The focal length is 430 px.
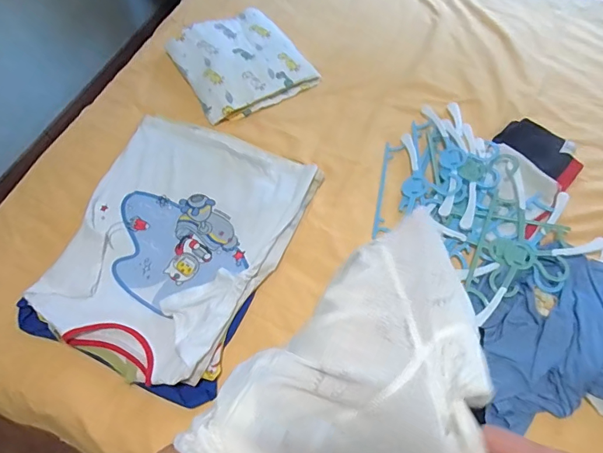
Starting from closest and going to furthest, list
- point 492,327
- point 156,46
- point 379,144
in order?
point 492,327
point 379,144
point 156,46

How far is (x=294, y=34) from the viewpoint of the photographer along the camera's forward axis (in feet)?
3.807

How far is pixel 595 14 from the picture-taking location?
113.6cm

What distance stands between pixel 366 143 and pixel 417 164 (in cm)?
12.5

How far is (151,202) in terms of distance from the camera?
2.939 ft

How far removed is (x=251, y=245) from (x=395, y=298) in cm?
55.3

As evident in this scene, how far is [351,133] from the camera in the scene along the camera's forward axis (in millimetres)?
991

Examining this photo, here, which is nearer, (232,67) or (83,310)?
(83,310)

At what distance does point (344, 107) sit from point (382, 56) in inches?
8.14

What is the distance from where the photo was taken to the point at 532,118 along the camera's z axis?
0.971m

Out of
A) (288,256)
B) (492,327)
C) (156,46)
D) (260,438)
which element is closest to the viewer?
(260,438)

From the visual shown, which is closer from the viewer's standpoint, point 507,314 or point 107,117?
point 507,314

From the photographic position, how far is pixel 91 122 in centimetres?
103.1

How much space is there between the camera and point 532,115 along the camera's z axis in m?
0.973

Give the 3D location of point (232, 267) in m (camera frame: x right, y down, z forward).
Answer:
(-0.130, 0.078, 0.817)

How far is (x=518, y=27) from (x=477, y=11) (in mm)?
117

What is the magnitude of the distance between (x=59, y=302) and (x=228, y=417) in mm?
632

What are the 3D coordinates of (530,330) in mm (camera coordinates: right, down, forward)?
(397, 179, 746)

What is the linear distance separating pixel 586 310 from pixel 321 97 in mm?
704

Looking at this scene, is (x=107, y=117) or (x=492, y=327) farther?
(x=107, y=117)

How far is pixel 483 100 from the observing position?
1005 millimetres

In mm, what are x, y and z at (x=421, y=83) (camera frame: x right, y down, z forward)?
(292, -347, 1046)

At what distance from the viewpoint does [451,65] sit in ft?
3.505
